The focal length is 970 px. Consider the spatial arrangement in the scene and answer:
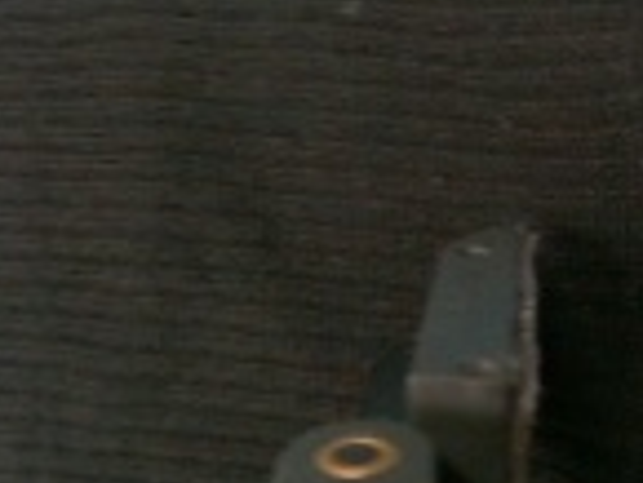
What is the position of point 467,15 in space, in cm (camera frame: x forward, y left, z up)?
(12.4, -1.9, 2.9)

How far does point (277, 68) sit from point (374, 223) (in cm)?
2.7

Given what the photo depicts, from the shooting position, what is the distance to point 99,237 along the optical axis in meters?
0.154

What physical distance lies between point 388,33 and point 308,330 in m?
0.042

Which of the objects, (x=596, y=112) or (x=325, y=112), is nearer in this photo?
(x=596, y=112)

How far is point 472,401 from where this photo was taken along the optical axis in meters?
0.075

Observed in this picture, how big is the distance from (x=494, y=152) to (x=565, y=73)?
0.045ft

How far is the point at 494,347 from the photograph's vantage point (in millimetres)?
79

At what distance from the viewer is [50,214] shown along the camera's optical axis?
160 mm

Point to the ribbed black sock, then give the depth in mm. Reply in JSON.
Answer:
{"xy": [263, 130], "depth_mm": 140}

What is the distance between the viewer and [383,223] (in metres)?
0.130

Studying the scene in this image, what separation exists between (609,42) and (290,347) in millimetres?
60

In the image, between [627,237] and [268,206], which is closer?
[627,237]

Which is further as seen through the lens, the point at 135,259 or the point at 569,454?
the point at 135,259

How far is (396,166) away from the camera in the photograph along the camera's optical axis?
5.06 inches

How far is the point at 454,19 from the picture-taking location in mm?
124

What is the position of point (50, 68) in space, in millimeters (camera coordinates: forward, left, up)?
(160, 40, 27)

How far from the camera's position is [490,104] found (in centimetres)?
12.1
